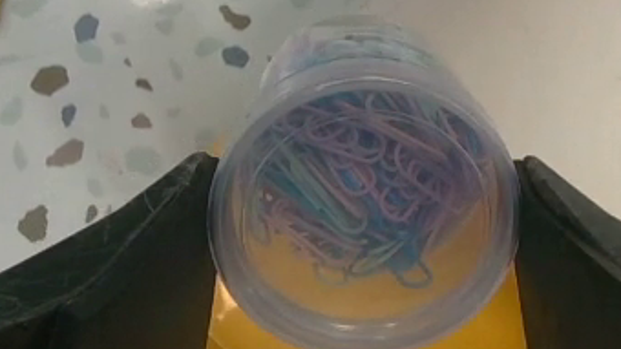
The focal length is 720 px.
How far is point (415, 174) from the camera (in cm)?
13.8
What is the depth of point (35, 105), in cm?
37.5
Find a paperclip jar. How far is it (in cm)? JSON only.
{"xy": [366, 196], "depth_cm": 13.9}
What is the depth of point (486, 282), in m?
0.134
